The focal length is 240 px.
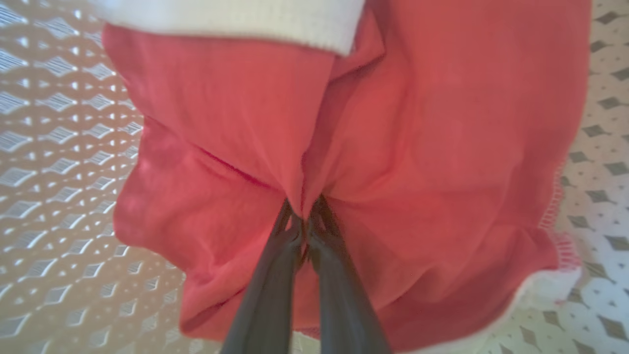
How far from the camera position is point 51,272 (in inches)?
7.25

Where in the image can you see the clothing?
(418, 172)
